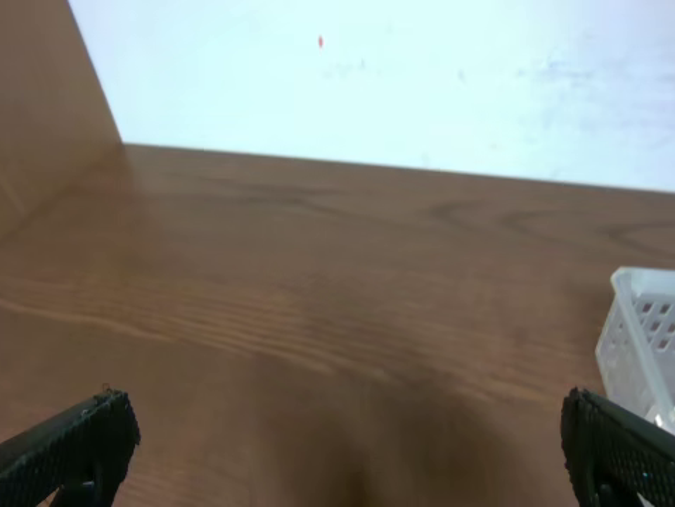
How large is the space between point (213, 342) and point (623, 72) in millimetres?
521

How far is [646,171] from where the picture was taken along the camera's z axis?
56.0 centimetres

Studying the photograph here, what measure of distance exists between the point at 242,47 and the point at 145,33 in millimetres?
141

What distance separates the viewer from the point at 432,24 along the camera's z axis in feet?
1.695

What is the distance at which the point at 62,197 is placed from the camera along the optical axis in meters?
0.630

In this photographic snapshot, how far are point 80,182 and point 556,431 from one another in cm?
66.9

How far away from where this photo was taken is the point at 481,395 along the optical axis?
374mm

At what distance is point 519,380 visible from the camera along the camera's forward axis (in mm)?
383

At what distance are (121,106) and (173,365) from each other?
476mm

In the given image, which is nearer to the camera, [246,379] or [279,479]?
[279,479]

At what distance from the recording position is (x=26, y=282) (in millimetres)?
503

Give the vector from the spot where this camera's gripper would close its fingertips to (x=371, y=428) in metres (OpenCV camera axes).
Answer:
(0.027, 0.103, 0.261)

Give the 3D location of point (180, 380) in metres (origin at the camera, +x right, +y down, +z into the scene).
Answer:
(-0.137, 0.111, 0.399)

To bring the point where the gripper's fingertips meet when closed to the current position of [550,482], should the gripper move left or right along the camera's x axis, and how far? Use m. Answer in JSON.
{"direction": "right", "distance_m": 0.151}

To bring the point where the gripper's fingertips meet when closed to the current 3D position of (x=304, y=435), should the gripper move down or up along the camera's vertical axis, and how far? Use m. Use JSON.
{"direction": "down", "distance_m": 0.108}

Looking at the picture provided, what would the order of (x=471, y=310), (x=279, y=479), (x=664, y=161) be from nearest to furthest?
(x=279, y=479) → (x=471, y=310) → (x=664, y=161)

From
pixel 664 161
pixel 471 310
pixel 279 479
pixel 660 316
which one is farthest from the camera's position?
pixel 664 161

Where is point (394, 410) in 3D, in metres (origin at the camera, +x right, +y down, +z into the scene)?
(0.046, 0.127, 0.368)

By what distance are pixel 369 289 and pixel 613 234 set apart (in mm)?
295

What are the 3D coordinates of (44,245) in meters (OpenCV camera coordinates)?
(-0.355, -0.009, 0.552)

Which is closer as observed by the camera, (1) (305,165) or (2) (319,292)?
(2) (319,292)

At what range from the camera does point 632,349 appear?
32.3 cm

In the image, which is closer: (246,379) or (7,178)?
(246,379)

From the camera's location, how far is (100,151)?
707 millimetres

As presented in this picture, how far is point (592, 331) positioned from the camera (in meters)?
0.418

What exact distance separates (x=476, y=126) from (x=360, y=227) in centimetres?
20.0

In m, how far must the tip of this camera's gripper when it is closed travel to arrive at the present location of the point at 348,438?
0.278
